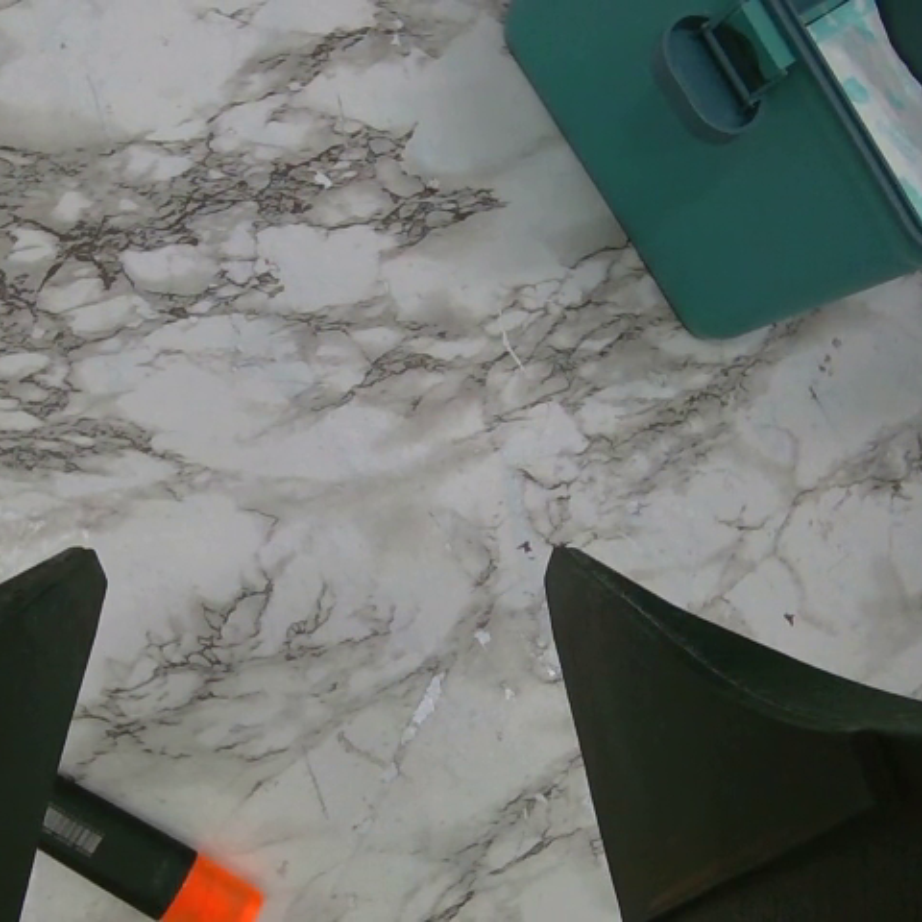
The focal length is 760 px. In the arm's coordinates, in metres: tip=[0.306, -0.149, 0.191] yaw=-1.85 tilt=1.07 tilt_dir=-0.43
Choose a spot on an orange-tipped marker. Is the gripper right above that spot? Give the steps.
Orange-tipped marker: pixel (131, 859)
Going straight down, the gripper lands at: (234, 585)
Offset right in the picture ≈ -0.038 m
Offset up in the picture ≈ -0.103 m
Picture right, in the arm's axes = (cos(yaw), sin(yaw)) = (cos(-1.85), sin(-1.85)) = (-0.276, -0.961)
Picture up, in the arm's axes = (-sin(yaw), cos(yaw)) = (0.961, -0.276)
Move = offset right × picture right + offset up × picture up = -0.038 × (-0.276, -0.961) + (-0.103) × (0.961, -0.276) = (-0.088, 0.065) m
Target = tip + move = (0.306, -0.149) + (-0.088, 0.065) = (0.218, -0.084) m
Length of the move = √((-0.088)² + 0.065²) = 0.109 m
Lined up (within 0.02 m)? 0.109 ≥ 0.02, so no
